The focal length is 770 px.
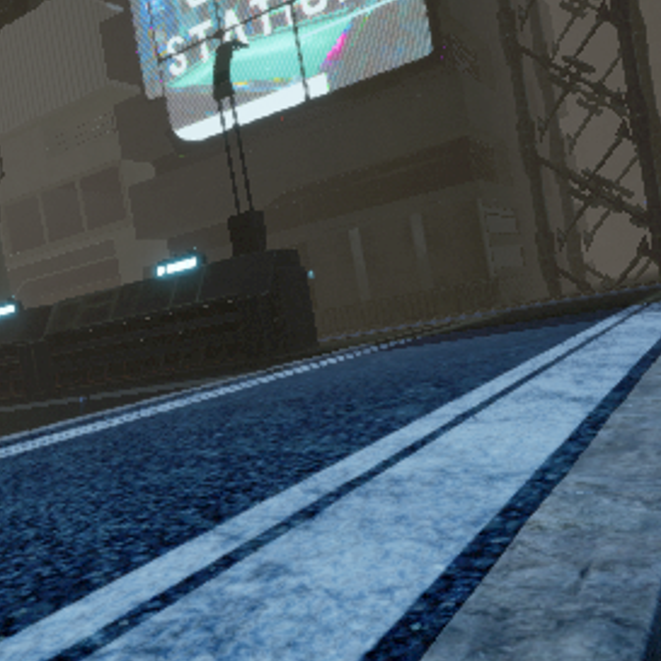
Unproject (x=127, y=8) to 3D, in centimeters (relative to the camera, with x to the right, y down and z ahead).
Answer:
(-772, -1203, 2831)

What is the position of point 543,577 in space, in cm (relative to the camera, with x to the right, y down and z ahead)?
(35, 43, 143)

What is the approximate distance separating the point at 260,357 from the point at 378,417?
10143 mm

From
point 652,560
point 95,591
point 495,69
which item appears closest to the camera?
point 652,560

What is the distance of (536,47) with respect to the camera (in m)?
26.2

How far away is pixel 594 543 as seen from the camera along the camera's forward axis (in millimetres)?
1582

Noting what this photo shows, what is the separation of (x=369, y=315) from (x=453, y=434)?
2091 cm

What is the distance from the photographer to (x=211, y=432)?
14.4 ft

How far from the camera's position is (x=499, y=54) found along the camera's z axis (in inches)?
1071

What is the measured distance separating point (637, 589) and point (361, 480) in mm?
1254

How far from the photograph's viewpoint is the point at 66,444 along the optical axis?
16.3ft

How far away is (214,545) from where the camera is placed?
77.3 inches

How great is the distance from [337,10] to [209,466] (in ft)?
73.7

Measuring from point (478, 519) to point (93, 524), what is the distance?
119cm

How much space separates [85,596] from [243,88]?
974 inches

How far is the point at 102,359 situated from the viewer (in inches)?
613

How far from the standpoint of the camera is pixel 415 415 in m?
3.86

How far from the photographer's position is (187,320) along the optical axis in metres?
14.9

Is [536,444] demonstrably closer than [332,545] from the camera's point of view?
No

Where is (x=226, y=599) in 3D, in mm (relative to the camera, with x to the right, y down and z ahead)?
(-220, 548, 1552)

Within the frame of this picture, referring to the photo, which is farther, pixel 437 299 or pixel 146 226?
pixel 146 226

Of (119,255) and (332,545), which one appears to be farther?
(119,255)

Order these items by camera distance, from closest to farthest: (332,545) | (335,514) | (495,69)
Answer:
1. (332,545)
2. (335,514)
3. (495,69)
